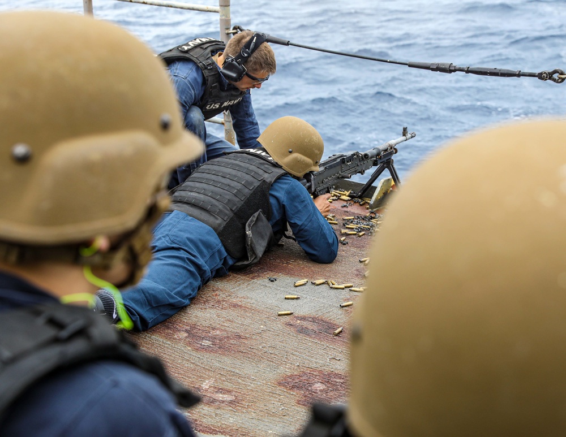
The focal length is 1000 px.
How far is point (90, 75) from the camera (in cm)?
216.6
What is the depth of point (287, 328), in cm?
331.5
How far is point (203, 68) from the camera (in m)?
4.331
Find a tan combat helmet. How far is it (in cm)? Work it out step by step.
Pixel: (293, 145)
Endpoints: (268, 126), (318, 164)
Span in the image = sqrt((318 - 268)**2 + (164 - 126)**2) = 63 px
Physical span ~ 25.1 cm
Depth = focal length * physical span / span in the image = 1000 * 25.1 / 63 = 398.4 cm
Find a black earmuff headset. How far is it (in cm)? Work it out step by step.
Pixel: (241, 59)
Endpoints: (226, 78), (262, 33)
Span in the image = sqrt((262 - 226)**2 + (78 - 33)**2) = 58 px
Physical span ~ 24.6 cm
Depth = focal length * physical span / span in the image = 1000 * 24.6 / 58 = 424.1 cm
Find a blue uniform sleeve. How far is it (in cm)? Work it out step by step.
Pixel: (302, 220)
Endpoints: (275, 181), (333, 260)
Span in the image = sqrt((333 - 275)**2 + (260 - 181)**2) = 98 px
Physical span ~ 37.6 cm
Depth = focal length * physical span / span in the image = 1000 * 37.6 / 98 = 383.7 cm
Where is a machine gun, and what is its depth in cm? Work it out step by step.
Pixel: (354, 167)
Endpoints: (303, 186), (415, 134)
Span in the image = sqrt((415 - 303)**2 + (186 - 134)**2) = 123 px
Physical span ~ 55.1 cm
Depth = focal length * physical span / span in the image = 1000 * 55.1 / 123 = 448.0 cm
